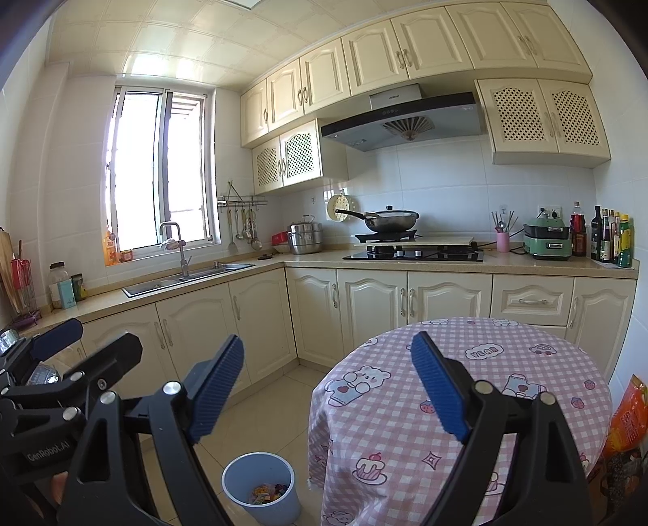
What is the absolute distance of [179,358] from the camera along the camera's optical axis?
1.032 meters

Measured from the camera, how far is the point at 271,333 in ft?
5.040

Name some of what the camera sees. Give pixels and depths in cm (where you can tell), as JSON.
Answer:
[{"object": "pink checked tablecloth", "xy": [448, 463], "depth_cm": 20.9}, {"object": "orange bag", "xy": [625, 421]}]

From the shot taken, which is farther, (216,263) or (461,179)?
(216,263)

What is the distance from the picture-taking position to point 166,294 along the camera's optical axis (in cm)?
98.5

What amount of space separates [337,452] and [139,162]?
2.041m

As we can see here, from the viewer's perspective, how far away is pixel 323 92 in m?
1.327

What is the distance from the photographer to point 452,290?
39.70 inches

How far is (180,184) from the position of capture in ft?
5.450

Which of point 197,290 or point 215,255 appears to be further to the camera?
point 215,255

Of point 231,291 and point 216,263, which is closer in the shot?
point 231,291

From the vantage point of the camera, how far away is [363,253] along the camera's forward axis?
1517 mm

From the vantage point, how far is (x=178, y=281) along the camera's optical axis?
1.263 m

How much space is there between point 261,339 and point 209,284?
0.504 m

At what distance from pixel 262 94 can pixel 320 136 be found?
2.342 ft

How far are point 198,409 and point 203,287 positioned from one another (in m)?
1.224

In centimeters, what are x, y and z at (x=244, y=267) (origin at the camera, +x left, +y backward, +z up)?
(50.7, -147.8, 2.1)

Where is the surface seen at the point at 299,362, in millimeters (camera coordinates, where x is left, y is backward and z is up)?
(195, -1736, -669)
